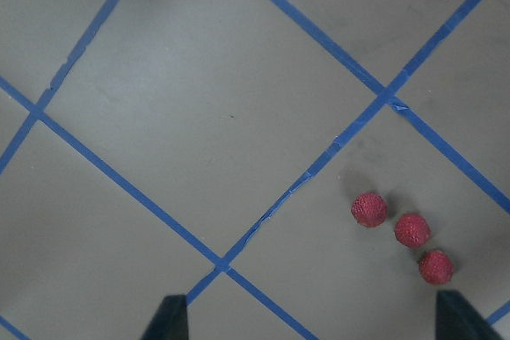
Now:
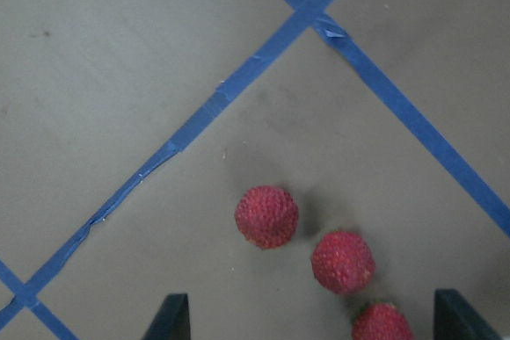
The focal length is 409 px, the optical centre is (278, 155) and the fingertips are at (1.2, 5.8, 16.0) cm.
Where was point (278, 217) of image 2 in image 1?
[379, 211]
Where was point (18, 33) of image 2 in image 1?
[216, 117]
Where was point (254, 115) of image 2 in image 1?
[356, 154]
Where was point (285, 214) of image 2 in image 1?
[382, 208]
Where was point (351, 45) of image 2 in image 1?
[410, 112]
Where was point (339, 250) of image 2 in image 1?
[413, 225]
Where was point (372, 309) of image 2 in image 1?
[429, 254]
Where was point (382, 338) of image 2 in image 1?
[437, 268]
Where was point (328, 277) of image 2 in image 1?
[407, 239]
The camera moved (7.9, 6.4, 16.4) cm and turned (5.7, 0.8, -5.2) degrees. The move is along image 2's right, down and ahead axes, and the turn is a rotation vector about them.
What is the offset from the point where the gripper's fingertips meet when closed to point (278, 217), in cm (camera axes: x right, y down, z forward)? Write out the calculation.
Same point in image 1: (379, 211)
Lens distortion: small
Without the rotation = (379, 211) rotated by (-5.7, -0.8, 5.2) degrees = (367, 262)
Disparity in x = 367 − 278 = 89 px
Pixels from centre = 367 − 278 = 89 px
Depth = (focal length × move right − pixels from centre × move ahead) ÷ disparity = (409 × 7.9 − 89 × 16.4) ÷ 89 = (3231.1 − 1459.6) ÷ 89 = 1771.5 ÷ 89 = 19.9 cm
Right of the camera = (x − centre x) × depth ÷ focal length = (278 − 278) × 19.9 ÷ 409 = 0.0 cm
Down from the camera = (y − centre y) × depth ÷ focal length = (217 − 155) × 19.9 ÷ 409 = 3.0 cm
Offset = (right, down, depth) − fingertips = (0.0, 3.0, 19.9) − (1.2, 5.8, 16.0) = (-1.2, -2.8, 3.9) cm
Would the fingertips close on that exact spot? no
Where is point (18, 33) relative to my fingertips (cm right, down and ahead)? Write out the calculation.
Same point in image 1: (216, 117)
Lens distortion: small
Without the rotation = (216, 117) rotated by (-5.7, -0.8, 5.2) degrees = (212, 152)
Disparity in x = 212 − 18 = 194 px
Pixels from centre = 212 − 278 = -66 px
Depth = (focal length × move right − pixels from centre × move ahead) ÷ disparity = (409 × 7.9 − (-66) × 16.4) ÷ 194 = (3231.1 − (-1082.4)) ÷ 194 = 4313.5 ÷ 194 = 22.2 cm
Right of the camera = (x − centre x) × depth ÷ focal length = (18 − 278) × 22.2 ÷ 409 = -14.1 cm
Down from the camera = (y − centre y) × depth ÷ focal length = (33 − 155) × 22.2 ÷ 409 = -6.6 cm
Offset = (right, down, depth) − fingertips = (-14.1, -6.6, 22.2) − (1.2, 5.8, 16.0) = (-15.3, -12.4, 6.2) cm
Would the fingertips close on that exact spot? no
